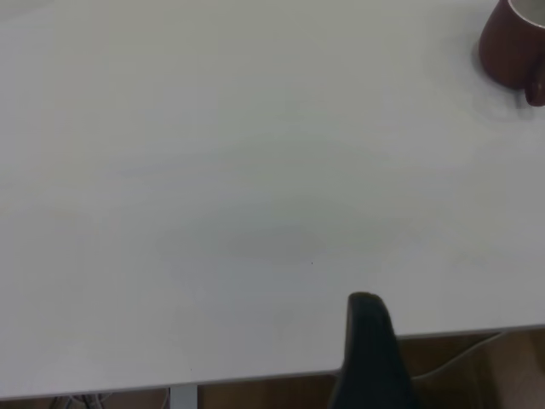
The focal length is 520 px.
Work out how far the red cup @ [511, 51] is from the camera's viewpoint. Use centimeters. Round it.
The red cup @ [511, 51] sits about 48 cm away.
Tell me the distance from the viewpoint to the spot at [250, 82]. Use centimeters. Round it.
Somewhere near 55 cm.
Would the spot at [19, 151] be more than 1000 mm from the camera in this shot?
no
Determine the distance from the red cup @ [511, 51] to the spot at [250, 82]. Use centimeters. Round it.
It comes to 25 cm.
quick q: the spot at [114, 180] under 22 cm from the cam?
no
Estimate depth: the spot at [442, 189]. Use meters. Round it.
The depth is 0.48 m.
